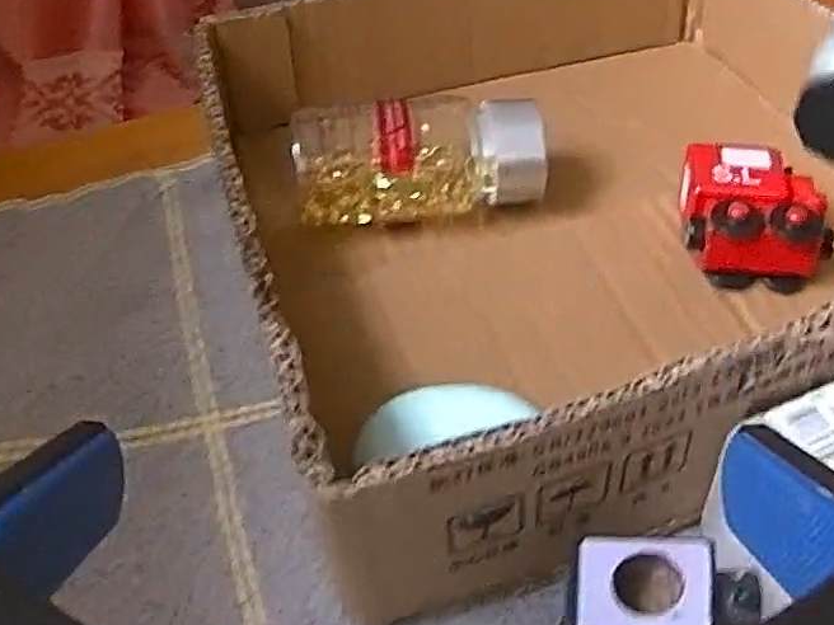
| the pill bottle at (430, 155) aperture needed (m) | 0.05 |
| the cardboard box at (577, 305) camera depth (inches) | 13 |
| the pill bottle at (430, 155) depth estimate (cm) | 34 |
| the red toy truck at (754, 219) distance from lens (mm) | 310 |
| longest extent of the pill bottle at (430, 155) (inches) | 4 |
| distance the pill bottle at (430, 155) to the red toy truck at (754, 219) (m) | 0.12 |
